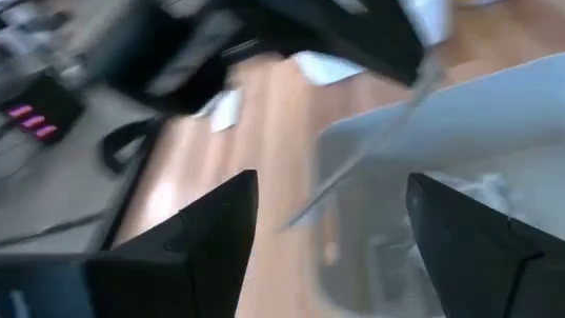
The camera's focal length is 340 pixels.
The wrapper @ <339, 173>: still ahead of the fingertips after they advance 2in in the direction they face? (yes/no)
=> yes
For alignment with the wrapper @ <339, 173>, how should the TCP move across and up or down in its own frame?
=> right: 0.5in / down: 2.6in
